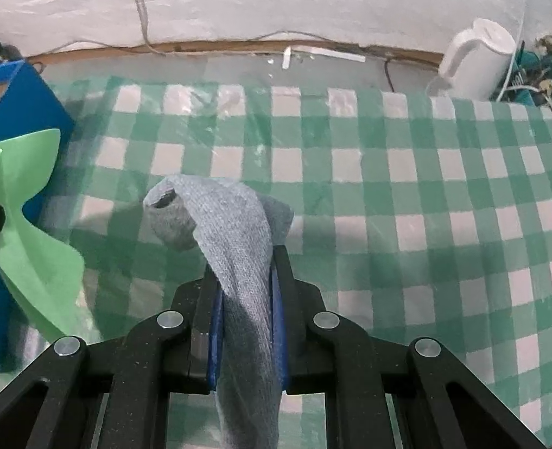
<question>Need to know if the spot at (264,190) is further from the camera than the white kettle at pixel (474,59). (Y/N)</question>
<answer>N.</answer>
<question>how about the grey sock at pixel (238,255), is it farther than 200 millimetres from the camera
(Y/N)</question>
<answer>N.</answer>
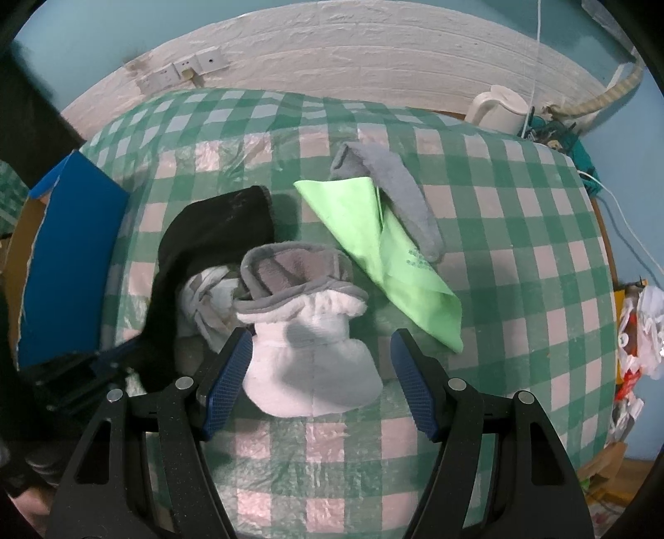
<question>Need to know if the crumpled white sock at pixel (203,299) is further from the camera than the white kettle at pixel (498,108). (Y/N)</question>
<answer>N.</answer>
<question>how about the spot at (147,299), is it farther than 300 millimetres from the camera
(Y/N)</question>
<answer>N.</answer>
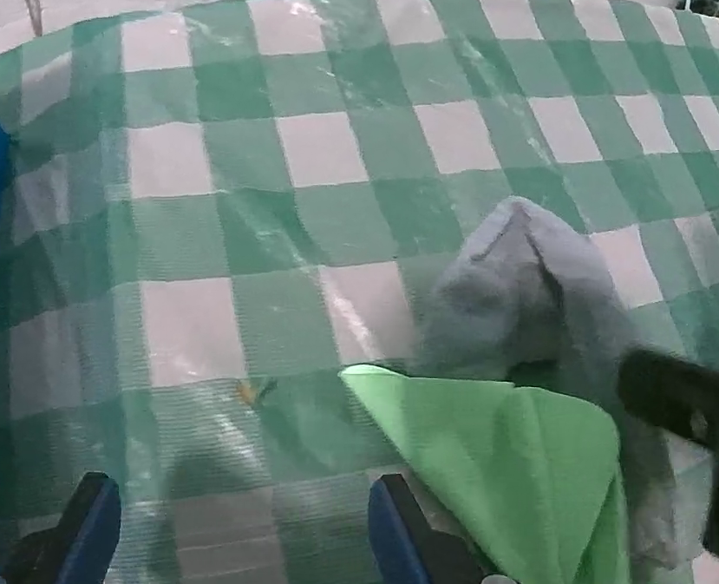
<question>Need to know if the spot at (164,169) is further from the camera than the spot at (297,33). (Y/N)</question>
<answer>N.</answer>
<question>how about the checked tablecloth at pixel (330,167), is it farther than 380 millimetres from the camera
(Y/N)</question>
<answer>N.</answer>
